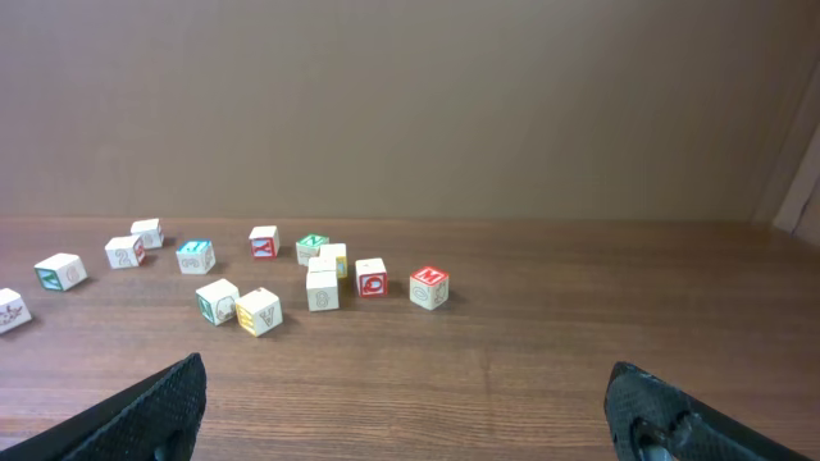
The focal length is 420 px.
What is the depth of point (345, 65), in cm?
54.1
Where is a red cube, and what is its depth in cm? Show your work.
Pixel: (429, 287)
Endpoints: (429, 266), (429, 309)
Span in pixels = 309 - 266 = 43 px
Actual span ≈ 4.3 cm
Depth = focal length × actual span / span in pixels = 420 × 4.3 / 43 = 42.0 cm
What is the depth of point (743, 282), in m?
0.466
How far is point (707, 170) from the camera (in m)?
0.592
